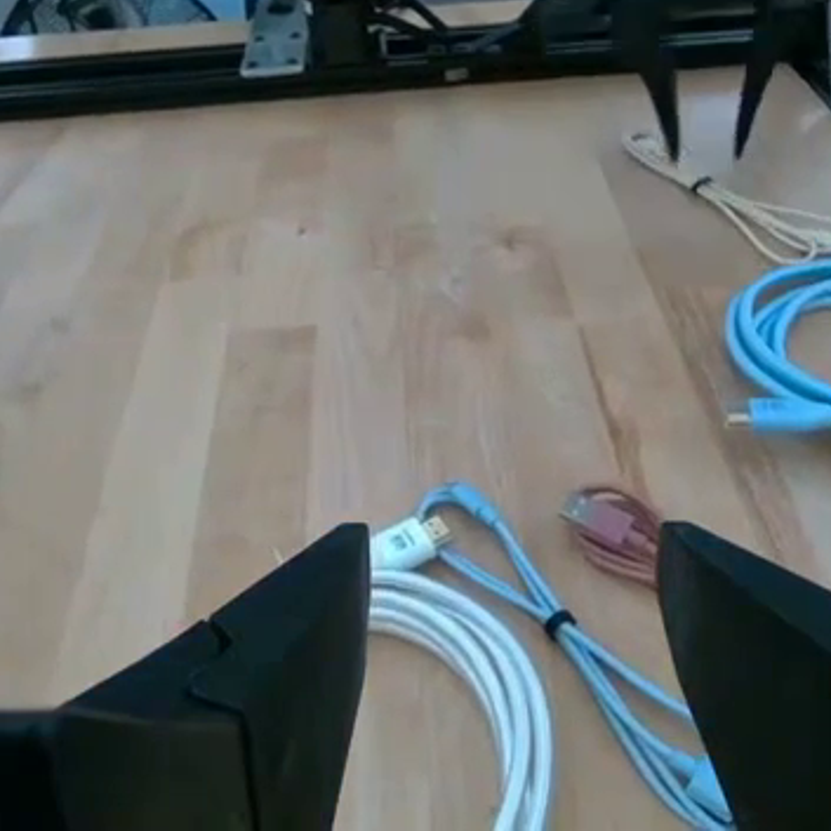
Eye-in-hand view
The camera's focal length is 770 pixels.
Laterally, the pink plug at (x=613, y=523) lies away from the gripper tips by 2.4 inches right.
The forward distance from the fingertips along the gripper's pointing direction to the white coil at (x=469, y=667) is 4.9 inches.
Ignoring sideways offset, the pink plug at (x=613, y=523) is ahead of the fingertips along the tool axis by 7.2 inches.
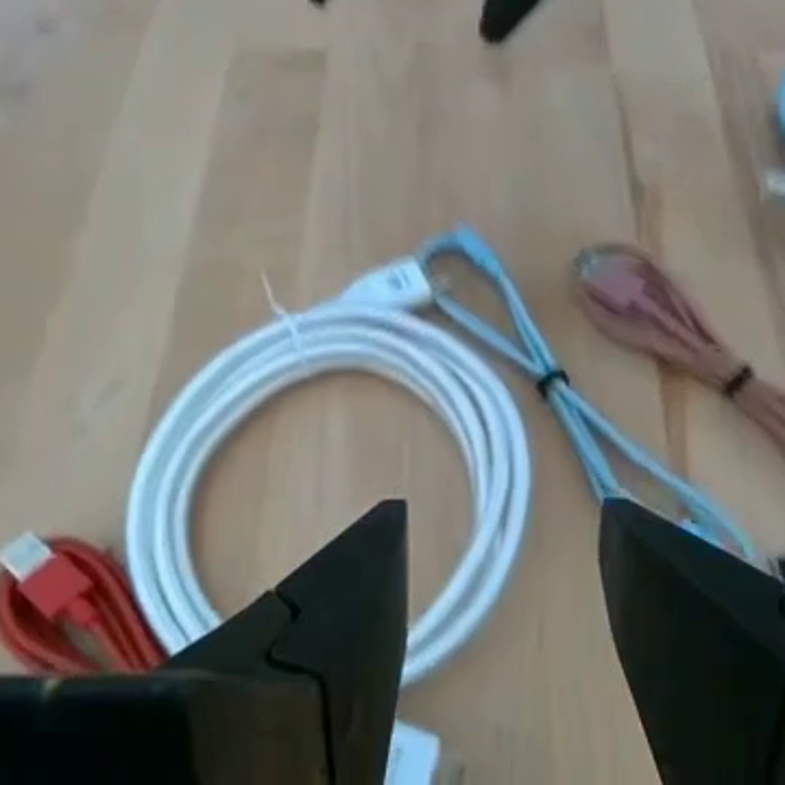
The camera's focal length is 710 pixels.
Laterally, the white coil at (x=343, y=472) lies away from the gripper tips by 1.7 inches left.
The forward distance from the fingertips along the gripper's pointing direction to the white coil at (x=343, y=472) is 4.9 inches.
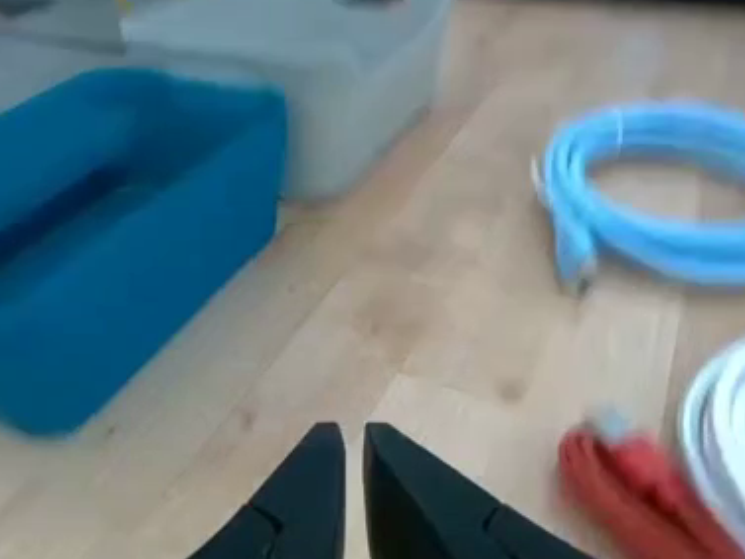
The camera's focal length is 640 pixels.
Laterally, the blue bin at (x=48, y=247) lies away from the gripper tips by 5.3 inches left.
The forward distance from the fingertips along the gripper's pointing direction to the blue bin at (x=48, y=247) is 8.9 inches.
